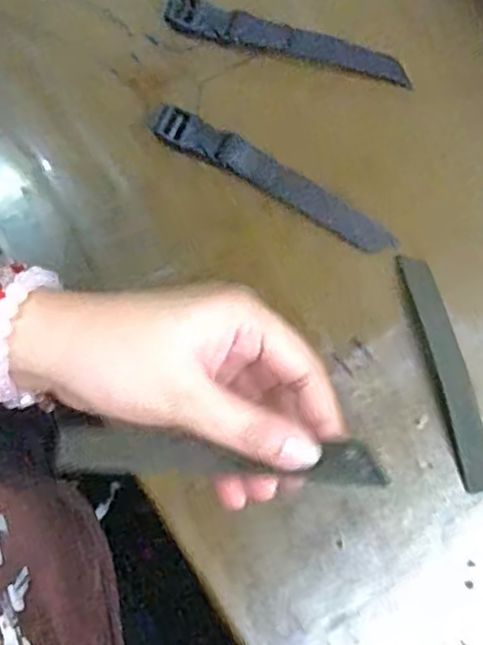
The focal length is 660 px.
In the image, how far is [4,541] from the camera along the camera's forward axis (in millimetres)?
332

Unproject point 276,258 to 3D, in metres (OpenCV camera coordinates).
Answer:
(0.019, -0.036, 0.367)

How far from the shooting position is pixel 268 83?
14.75 inches

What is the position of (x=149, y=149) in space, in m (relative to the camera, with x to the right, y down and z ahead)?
(-0.053, -0.099, 0.366)

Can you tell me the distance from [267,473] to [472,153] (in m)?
0.238

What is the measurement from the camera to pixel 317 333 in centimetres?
36.6

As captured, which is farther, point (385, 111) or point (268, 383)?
point (385, 111)

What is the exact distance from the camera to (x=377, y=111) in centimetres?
38.0

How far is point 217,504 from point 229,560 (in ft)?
0.092

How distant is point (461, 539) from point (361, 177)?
8.01 inches

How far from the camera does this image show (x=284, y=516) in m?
0.350

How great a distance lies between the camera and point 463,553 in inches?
14.14

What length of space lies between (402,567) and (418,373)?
0.329 feet

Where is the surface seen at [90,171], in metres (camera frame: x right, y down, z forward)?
(-0.086, -0.087, 0.367)

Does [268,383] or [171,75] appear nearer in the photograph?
[268,383]

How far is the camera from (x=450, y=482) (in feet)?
1.187

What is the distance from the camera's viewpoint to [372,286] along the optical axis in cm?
36.8

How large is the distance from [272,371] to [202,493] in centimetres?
11.0

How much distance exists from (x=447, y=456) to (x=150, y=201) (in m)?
0.214

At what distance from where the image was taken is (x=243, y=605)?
34.1cm
